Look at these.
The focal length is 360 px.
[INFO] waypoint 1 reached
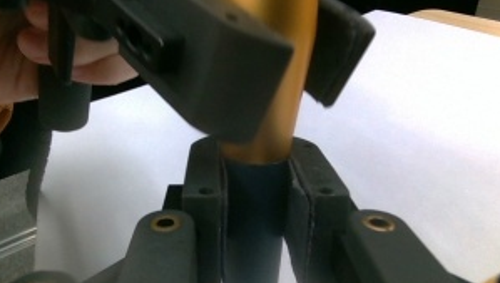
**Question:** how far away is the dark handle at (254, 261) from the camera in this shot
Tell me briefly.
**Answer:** I'd estimate 3.6 inches.

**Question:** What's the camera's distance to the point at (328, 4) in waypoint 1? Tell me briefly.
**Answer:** It's roughly 3.6 inches from the lens.

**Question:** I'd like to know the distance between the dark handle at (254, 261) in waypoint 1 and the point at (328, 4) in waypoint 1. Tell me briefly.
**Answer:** About 2.7 inches.

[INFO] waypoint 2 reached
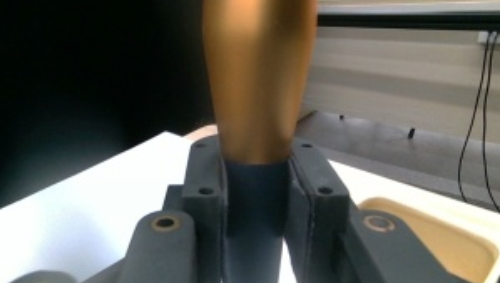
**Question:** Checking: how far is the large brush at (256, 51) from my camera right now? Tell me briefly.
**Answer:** It's about 3.0 inches away.

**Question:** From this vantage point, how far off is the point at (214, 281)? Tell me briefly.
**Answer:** It's 3.1 inches away.

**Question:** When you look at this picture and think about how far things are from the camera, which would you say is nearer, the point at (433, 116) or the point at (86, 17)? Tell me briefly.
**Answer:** the point at (86, 17)

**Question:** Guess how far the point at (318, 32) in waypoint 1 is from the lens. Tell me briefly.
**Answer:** 3.8 inches.

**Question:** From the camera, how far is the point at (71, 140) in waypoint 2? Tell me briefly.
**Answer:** Estimated at 47.7 inches.

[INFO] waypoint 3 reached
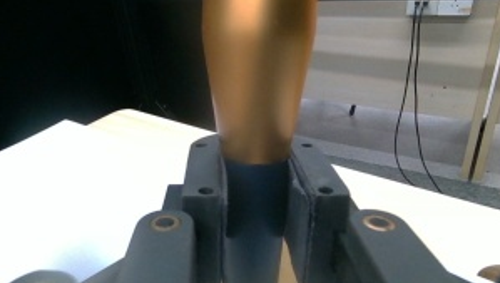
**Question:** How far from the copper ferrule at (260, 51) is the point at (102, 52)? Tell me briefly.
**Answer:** Best guess: 57.1 inches.

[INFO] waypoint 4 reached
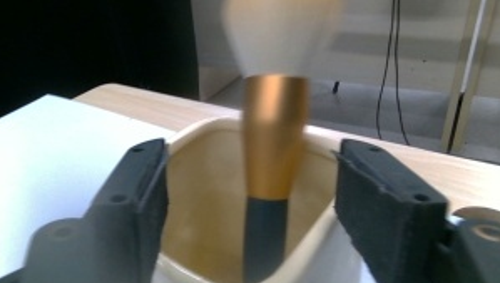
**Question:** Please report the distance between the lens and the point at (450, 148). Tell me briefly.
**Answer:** Somewhere near 54.6 inches.

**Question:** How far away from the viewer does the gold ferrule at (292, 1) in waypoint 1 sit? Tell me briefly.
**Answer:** Somewhere near 2.9 inches.

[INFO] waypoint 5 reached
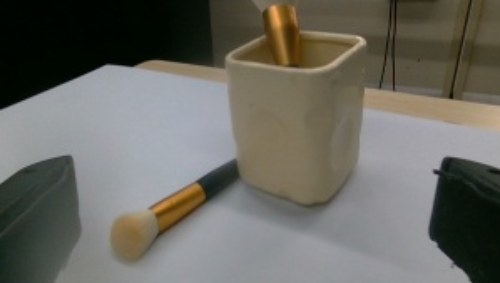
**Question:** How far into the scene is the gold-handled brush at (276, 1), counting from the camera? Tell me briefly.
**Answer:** Its depth is about 10.7 inches.

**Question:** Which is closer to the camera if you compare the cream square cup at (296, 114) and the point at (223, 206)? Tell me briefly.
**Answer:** Should be the cream square cup at (296, 114).

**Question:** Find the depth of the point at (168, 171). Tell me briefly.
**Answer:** About 13.0 inches.

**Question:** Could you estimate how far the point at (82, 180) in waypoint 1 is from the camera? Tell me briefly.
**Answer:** The point at (82, 180) in waypoint 1 sits about 12.0 inches away.

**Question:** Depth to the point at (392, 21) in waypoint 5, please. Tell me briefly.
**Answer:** The depth is 53.5 inches.

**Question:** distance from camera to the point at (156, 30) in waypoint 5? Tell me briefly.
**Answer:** Roughly 55.0 inches from the viewpoint.

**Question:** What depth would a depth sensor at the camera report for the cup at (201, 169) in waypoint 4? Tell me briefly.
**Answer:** About 6.6 inches.

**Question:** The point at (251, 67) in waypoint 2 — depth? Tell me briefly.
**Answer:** Roughly 3.1 inches.

